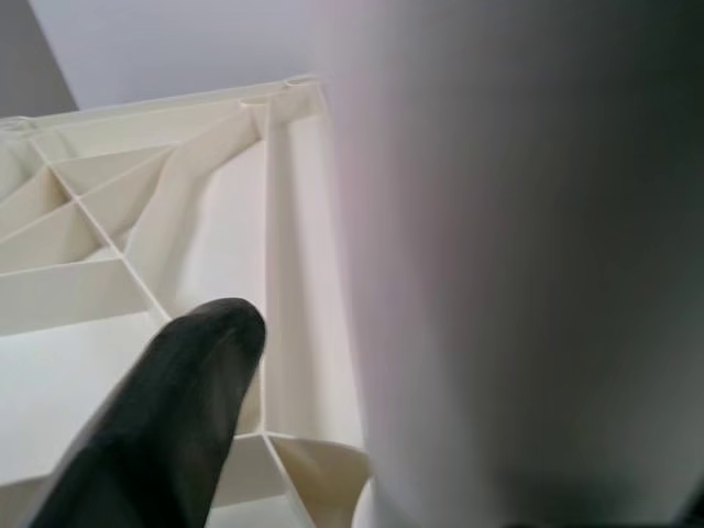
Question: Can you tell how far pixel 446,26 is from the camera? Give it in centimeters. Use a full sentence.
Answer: Measured from the camera, pixel 446,26 is 9.6 centimeters away.

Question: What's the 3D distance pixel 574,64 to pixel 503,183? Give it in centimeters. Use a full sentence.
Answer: Pixel 574,64 and pixel 503,183 sit about 2.0 centimeters from each other.

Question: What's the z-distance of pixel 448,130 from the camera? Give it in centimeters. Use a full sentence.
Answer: The scene depth at pixel 448,130 is 9.2 centimeters.

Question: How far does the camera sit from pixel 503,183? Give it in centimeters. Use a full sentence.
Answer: Measured from the camera, pixel 503,183 is 7.5 centimeters away.

